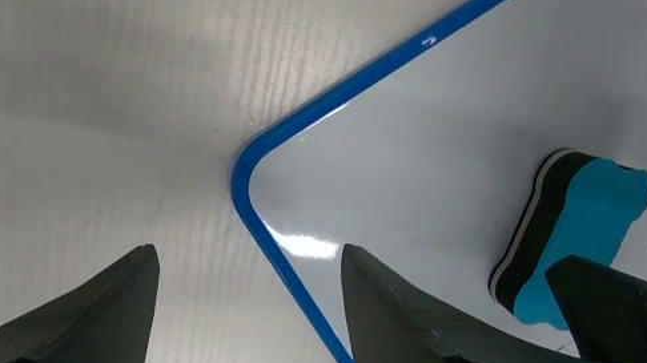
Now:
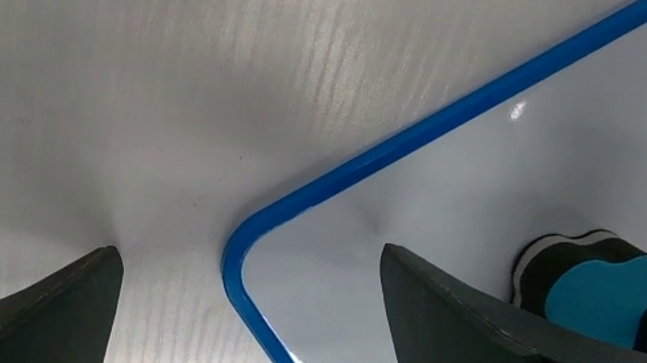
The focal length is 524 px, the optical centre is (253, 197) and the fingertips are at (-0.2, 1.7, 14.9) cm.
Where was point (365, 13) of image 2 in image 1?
out of view
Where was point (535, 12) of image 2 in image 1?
out of view
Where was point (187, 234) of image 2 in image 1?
[205, 160]
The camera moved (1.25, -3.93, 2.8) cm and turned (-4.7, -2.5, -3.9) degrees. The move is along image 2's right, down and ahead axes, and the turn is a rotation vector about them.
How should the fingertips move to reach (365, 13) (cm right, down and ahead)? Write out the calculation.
In image 1: out of view, so can't triangulate
Depth ≈ 13.0 cm
Right of the camera = (x − centre x) × depth / focal length = (365 − 253) × 13.0 / 524 = 2.8 cm
Down from the camera = (y − centre y) × depth / focal length = (13 − 197) × 13.0 / 524 = -4.6 cm
Offset = (right, down, depth) − fingertips = (2.8, -4.6, 13.0) − (-0.2, 1.7, 14.9) = (3.0, -6.3, -1.9) cm
If I closed now, would that point be between the fingertips? no
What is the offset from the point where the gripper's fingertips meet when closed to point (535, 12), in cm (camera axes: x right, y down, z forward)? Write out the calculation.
In image 1: out of view, so can't triangulate
Depth ≈ 13.5 cm
Right of the camera = (x − centre x) × depth / focal length = (535 − 253) × 13.5 / 524 = 7.3 cm
Down from the camera = (y − centre y) × depth / focal length = (12 − 197) × 13.5 / 524 = -4.8 cm
Offset = (right, down, depth) − fingertips = (7.3, -4.8, 13.5) − (-0.2, 1.7, 14.9) = (7.5, -6.5, -1.4) cm
If I closed now, would that point be between the fingertips? no
